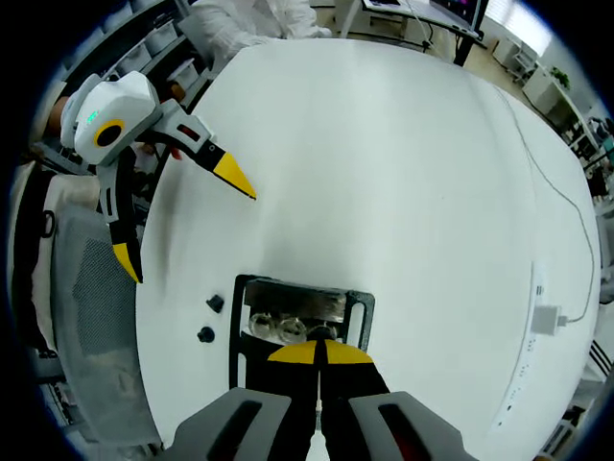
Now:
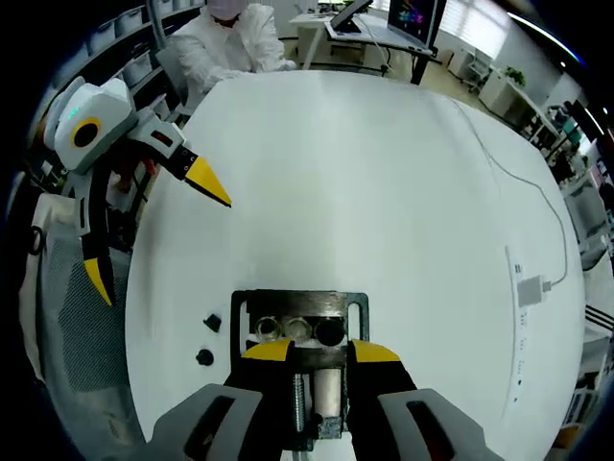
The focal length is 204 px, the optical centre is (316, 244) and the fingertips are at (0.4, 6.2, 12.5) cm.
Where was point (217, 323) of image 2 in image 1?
[220, 304]
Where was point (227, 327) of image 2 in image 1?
[229, 308]
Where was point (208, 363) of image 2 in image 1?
[209, 340]
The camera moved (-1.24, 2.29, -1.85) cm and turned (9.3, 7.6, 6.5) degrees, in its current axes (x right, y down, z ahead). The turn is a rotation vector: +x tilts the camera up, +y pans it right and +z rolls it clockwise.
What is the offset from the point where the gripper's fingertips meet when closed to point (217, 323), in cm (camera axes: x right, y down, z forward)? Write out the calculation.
In image 1: (220, 304)
Lens distortion: large, but it has little effect on this depth
Without the rotation = (220, 304) rotated by (-9.3, -7.6, -6.5) degrees = (187, 363)
Disparity in y = 363 - 323 = 40 px
Pixels from centre = 363 - 244 = 119 px
Depth = (focal length * move down - pixels from centre * move ahead) / disparity = (204 * 2.29 - 119 * (-1.85)) / 40 = (467.16 - (-220.15)) / 40 = 687.31 / 40 = 17.2 cm
Right of the camera ~ -9.7 cm
Down from the camera ~ 7.8 cm
From the fingertips = (right, down, depth) - fingertips = (-9.7, 7.8, 17.2) - (0.4, 6.2, 12.5) = (-10.1, 1.6, 4.7) cm
Between the fingers? no
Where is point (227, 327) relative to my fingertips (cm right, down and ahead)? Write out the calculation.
In image 1: (229, 308)
Lens distortion: large, but it has little effect on this depth
Without the rotation = (229, 308) rotated by (-9.3, -7.6, -6.5) degrees = (198, 366)
Disparity in y = 366 - 327 = 39 px
Pixels from centre = 366 - 244 = 122 px
Depth = (focal length * move down - pixels from centre * move ahead) / disparity = (204 * 2.29 - 122 * (-1.85)) / 39 = (467.16 - (-225.7)) / 39 = 692.86 / 39 = 17.8 cm
Right of the camera ~ -8.9 cm
Down from the camera ~ 8.3 cm
From the fingertips = (right, down, depth) - fingertips = (-8.9, 8.3, 17.8) - (0.4, 6.2, 12.5) = (-9.3, 2.1, 5.3) cm
Between the fingers? no
